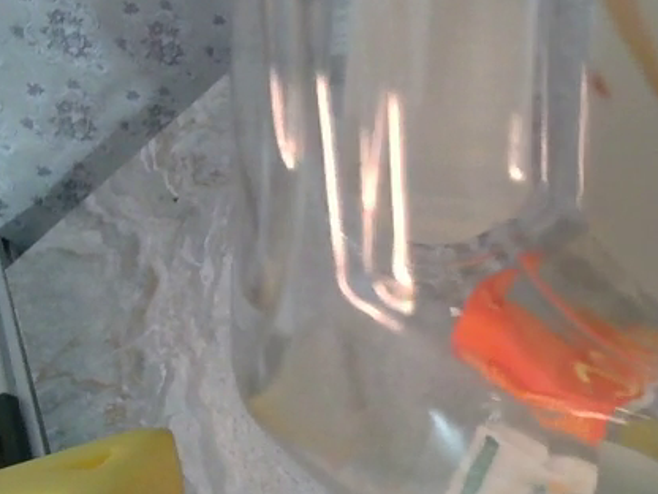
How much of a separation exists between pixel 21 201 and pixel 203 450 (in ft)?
1.278

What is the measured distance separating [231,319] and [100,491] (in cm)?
35.8

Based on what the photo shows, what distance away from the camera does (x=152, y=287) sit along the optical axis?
0.489m

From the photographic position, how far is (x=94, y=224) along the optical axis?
0.575 metres

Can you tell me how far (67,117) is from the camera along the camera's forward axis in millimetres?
622

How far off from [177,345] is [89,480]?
37.6 cm

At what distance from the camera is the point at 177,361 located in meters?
0.436

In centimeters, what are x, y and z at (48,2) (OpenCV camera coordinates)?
(-24.5, -21.5, 55.4)

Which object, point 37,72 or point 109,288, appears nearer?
point 109,288

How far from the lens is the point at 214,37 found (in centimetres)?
64.5

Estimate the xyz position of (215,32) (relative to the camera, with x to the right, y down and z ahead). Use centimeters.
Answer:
(-11.6, -22.2, 64.2)

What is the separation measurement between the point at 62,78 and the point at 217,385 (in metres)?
0.360

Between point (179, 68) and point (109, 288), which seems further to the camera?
point (179, 68)

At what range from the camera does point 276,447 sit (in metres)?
0.364

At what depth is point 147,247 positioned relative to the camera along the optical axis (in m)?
0.518

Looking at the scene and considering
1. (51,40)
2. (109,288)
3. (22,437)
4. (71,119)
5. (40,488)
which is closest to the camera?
(40,488)

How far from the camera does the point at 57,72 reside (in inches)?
23.35

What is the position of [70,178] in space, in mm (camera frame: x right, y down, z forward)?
(-265, -72, 660)

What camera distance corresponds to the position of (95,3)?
0.573 metres

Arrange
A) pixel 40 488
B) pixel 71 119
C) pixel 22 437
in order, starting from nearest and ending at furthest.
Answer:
pixel 40 488 → pixel 22 437 → pixel 71 119

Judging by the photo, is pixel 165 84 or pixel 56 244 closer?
pixel 56 244

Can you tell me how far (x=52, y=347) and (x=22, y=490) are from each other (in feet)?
1.556

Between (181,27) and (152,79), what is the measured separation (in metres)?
0.061
